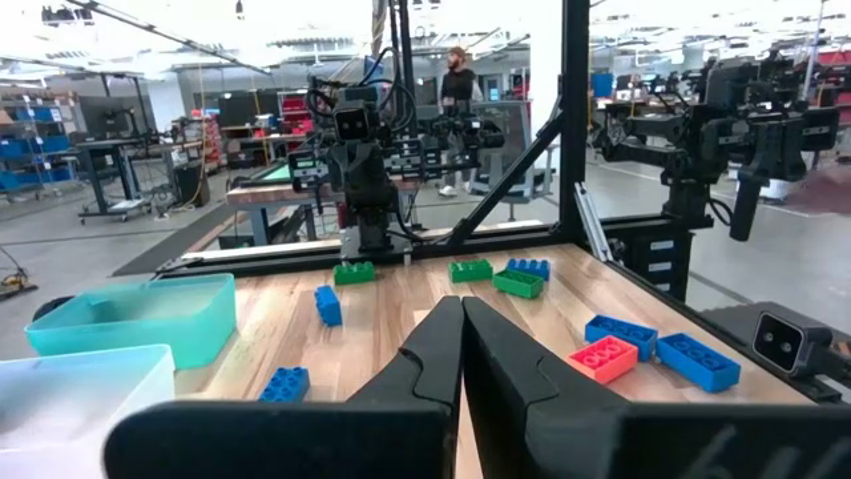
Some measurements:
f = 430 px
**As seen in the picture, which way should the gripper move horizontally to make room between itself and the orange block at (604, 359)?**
Left.

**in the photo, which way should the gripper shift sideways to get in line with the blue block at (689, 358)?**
Right.

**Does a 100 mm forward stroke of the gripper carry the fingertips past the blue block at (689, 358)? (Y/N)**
N.

